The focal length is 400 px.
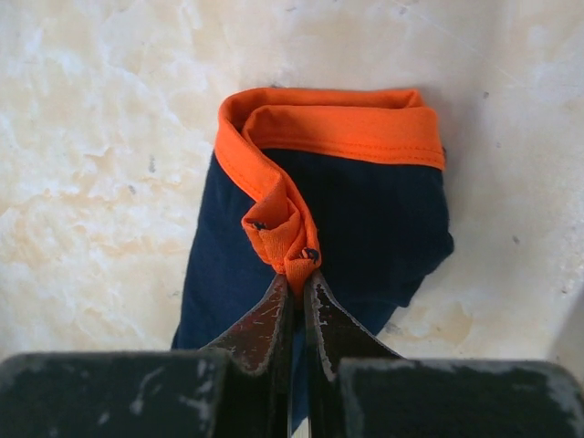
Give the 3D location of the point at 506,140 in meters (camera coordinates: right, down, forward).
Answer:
(0.076, -0.028, 0.134)

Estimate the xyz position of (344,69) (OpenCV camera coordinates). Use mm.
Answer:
(21, -59, 155)

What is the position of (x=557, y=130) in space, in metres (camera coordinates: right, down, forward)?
(0.088, -0.030, 0.126)

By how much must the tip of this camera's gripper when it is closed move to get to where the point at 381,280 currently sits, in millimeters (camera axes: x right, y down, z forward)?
(32, 3, 5)

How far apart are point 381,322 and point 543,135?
0.099 metres

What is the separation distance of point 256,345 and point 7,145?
294 millimetres

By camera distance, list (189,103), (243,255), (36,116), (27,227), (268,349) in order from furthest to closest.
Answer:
(27,227) > (36,116) > (189,103) > (243,255) > (268,349)

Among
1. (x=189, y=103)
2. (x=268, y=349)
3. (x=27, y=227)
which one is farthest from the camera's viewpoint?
(x=27, y=227)

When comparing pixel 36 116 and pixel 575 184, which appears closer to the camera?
pixel 575 184

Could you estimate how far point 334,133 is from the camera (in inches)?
5.87

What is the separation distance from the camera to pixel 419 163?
0.141 meters

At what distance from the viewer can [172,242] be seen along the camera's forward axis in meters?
0.235

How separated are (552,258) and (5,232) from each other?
38.0 cm

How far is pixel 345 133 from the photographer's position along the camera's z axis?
14.8 cm

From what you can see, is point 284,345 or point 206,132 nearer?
point 284,345

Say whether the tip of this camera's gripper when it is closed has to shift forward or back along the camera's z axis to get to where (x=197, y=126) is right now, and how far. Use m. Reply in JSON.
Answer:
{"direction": "forward", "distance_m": 0.050}

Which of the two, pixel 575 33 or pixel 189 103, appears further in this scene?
pixel 189 103

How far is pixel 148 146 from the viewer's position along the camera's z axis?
219 mm

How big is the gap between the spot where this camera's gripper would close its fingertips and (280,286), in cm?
2.9

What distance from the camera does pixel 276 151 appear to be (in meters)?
0.160

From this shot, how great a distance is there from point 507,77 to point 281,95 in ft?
0.275

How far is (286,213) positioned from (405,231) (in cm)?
4.9

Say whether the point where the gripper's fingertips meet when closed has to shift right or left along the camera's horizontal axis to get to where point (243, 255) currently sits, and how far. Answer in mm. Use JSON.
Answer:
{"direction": "left", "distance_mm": 23}

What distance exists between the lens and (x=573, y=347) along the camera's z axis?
144mm

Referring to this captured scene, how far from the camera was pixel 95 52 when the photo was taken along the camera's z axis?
8.52 inches

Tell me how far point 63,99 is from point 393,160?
20.6cm

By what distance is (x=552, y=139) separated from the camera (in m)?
0.127
